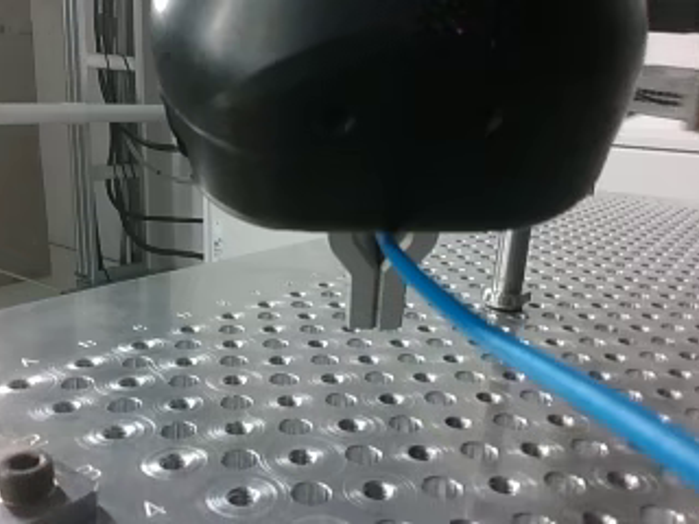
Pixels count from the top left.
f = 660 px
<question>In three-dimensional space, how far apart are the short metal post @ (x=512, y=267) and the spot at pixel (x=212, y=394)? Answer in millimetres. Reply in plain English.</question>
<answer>The direct distance between the short metal post @ (x=512, y=267) and the spot at pixel (x=212, y=394) works out to 141 millimetres.</answer>
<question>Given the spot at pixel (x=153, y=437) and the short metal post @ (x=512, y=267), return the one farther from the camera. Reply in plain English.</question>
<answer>For the spot at pixel (x=153, y=437) versus the short metal post @ (x=512, y=267), the deeper object is the short metal post @ (x=512, y=267).</answer>
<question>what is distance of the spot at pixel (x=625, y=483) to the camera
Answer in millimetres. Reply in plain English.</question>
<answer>Looking through the camera, the spot at pixel (x=625, y=483) is about 151 millimetres away.</answer>
